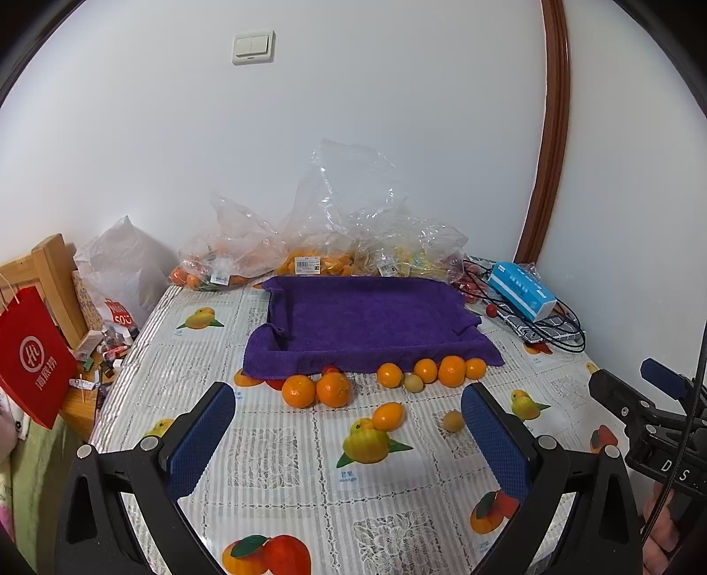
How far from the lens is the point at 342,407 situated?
0.317 m

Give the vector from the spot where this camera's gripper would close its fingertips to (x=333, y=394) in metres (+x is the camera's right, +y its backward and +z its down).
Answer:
(-0.017, -0.168, 0.065)

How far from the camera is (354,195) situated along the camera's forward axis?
47.2cm

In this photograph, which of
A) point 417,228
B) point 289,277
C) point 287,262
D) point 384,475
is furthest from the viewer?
point 287,262

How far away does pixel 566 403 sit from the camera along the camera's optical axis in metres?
0.317

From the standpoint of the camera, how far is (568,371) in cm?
37.8

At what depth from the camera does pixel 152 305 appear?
1.707ft

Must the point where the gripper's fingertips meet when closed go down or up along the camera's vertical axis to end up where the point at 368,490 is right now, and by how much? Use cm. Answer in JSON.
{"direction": "down", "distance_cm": 14.8}

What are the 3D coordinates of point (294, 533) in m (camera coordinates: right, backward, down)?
(-0.050, -0.183, 0.209)

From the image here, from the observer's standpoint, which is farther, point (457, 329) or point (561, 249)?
point (561, 249)

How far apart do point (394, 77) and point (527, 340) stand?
0.620 meters

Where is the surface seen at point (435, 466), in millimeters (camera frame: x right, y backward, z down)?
(94, -249, 174)

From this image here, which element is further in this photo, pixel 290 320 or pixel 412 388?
pixel 290 320

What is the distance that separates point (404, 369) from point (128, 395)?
1.308 feet

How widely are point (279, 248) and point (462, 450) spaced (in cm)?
41.2

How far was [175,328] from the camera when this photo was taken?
396 mm

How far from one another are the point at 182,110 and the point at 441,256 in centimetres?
64.7

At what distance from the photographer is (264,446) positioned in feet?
0.848

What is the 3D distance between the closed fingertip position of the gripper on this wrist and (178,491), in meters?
0.093

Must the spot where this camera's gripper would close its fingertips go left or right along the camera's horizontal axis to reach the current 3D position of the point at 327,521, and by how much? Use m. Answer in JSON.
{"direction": "left", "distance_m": 0.020}

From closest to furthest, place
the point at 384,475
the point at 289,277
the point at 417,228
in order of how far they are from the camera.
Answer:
1. the point at 384,475
2. the point at 417,228
3. the point at 289,277

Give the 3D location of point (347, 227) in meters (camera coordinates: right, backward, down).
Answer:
(-0.002, -0.397, -0.120)

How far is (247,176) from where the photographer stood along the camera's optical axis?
1.739ft

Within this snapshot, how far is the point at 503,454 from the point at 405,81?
67.0 centimetres

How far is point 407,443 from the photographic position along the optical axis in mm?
277

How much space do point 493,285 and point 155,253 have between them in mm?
860

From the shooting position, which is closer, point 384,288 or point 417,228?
point 417,228
